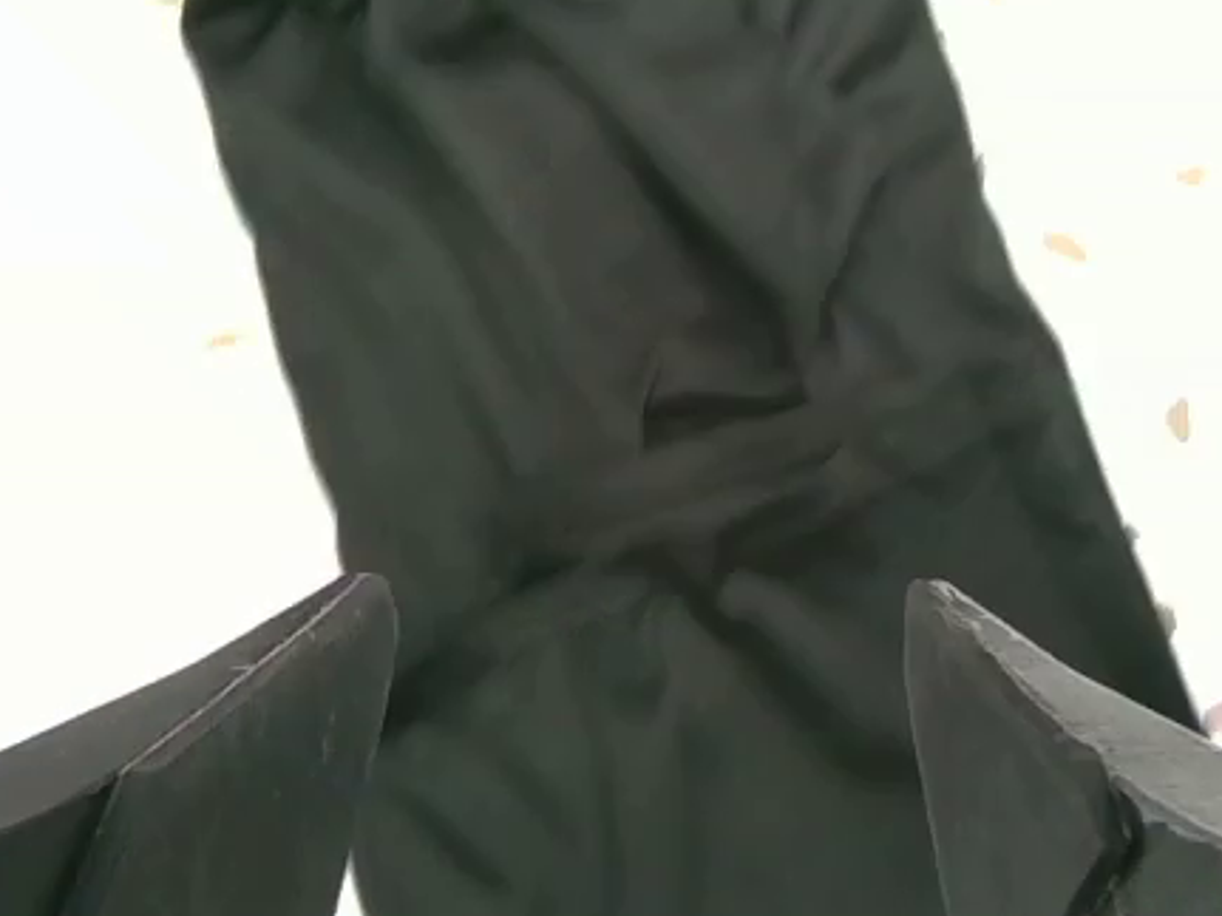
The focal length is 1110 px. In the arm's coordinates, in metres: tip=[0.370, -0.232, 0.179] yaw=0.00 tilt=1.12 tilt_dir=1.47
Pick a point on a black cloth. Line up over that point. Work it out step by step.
Black cloth: at (673, 364)
Going straight down, the gripper lands at: (555, 666)
Error right in the picture ≈ 0.030 m
Error up in the picture ≈ 0.085 m
Picture right, in the arm's axes = (cos(yaw), sin(yaw)) = (cos(0.00), sin(0.00)) = (1.000, 0.000)
Picture up, in the arm's axes = (-sin(yaw), cos(yaw)) = (0.000, 1.000)
Move = error right × picture right + error up × picture up = 0.030 × (1.000, 0.000) + 0.085 × (0.000, 1.000) = (0.030, 0.085) m
Target = tip + move = (0.370, -0.232) + (0.030, 0.085) = (0.400, -0.147) m
Distance to move = √(0.030² + 0.085²) = 0.090 m
Lined up to begin with (within 0.02 m)? 0.090 ≥ 0.02, so no
